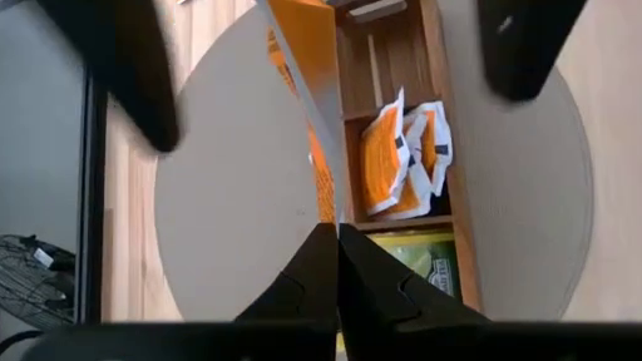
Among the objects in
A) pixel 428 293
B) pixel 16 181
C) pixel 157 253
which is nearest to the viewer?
pixel 428 293

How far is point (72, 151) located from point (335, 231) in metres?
2.040

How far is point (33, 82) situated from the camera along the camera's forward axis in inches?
77.22

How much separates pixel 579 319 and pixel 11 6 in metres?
2.828

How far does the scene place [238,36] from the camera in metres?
0.393

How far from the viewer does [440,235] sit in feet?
0.893

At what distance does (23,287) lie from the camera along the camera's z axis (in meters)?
1.109

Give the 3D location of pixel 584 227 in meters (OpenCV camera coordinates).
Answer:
(0.168, 0.030, 0.267)

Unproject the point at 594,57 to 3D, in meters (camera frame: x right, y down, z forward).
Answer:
(0.180, -0.081, 0.273)

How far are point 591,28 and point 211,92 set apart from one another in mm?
316

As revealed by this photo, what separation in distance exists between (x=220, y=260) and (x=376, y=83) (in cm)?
21.4

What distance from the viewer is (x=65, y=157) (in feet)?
5.907

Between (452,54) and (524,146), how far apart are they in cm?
8.6

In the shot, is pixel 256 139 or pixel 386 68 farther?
pixel 256 139

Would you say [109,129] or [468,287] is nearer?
[468,287]

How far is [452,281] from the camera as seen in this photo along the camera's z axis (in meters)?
0.265

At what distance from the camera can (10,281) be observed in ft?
3.632

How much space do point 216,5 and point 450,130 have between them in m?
0.287

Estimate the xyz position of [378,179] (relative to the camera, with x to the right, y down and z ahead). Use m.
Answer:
(0.036, 0.000, 0.262)

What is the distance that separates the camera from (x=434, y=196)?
0.836 ft

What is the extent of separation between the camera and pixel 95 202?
1.470ft

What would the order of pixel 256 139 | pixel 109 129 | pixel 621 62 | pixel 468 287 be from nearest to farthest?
pixel 468 287, pixel 621 62, pixel 256 139, pixel 109 129

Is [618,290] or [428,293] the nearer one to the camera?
[428,293]
